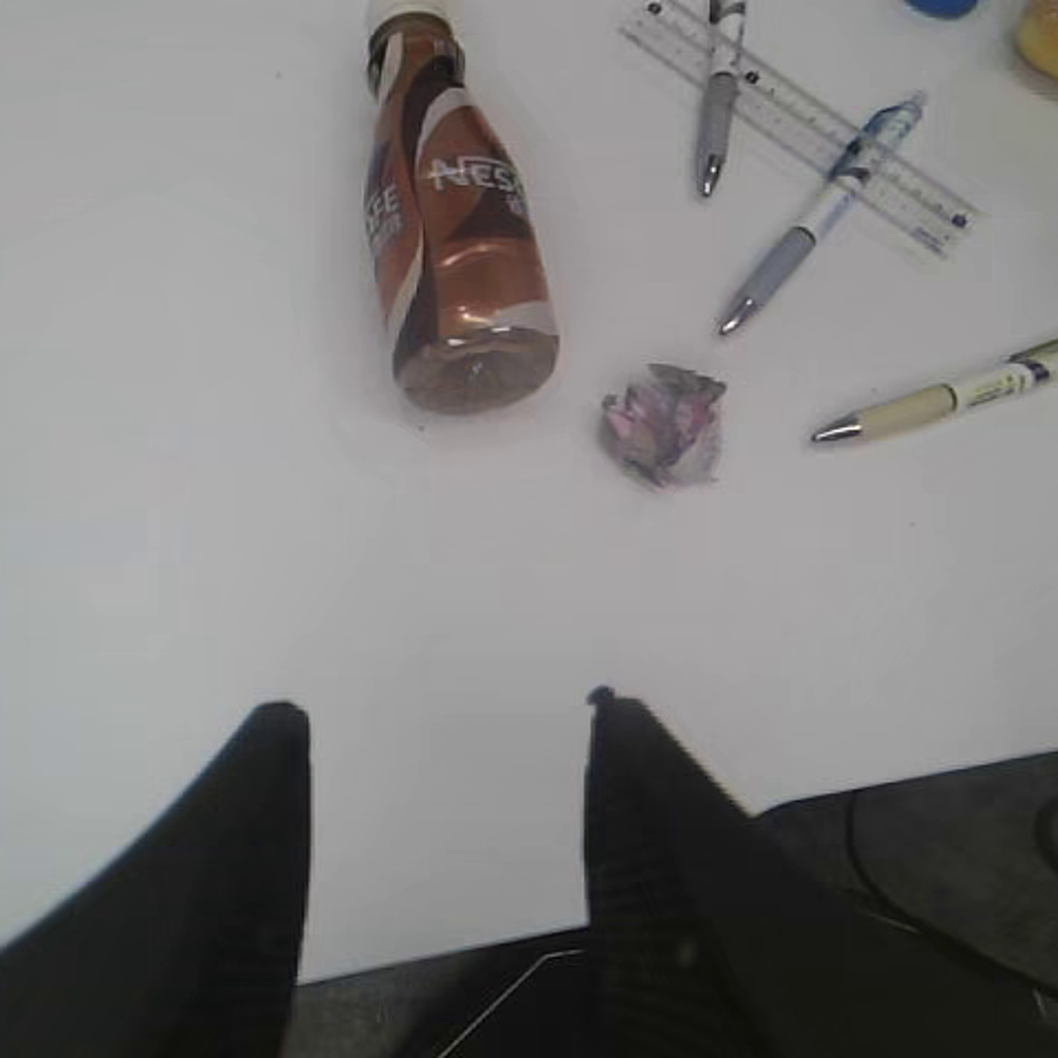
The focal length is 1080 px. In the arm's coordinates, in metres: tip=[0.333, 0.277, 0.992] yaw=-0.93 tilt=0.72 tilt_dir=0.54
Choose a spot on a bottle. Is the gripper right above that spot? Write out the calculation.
Bottle: pixel (461, 281)
Going straight down, the gripper lands at: (371, 848)
Offset right in the picture ≈ 0.022 m
Offset up in the picture ≈ 0.170 m
Picture right, in the arm's axes = (cos(yaw), sin(yaw)) = (cos(-0.93), sin(-0.93)) = (0.598, -0.802)
Picture up, in the arm's axes = (-sin(yaw), cos(yaw)) = (0.802, 0.598)
Move = offset right · picture right + offset up · picture up = 0.022 · (0.598, -0.802) + 0.170 · (0.802, 0.598) = (0.149, 0.084) m
Target = tip + move = (0.333, 0.277) + (0.149, 0.084) = (0.482, 0.361) m
Length of the move = √(0.149² + 0.084²) = 0.171 m
Lined up (within 0.02 m)? 0.171 ≥ 0.02, so no
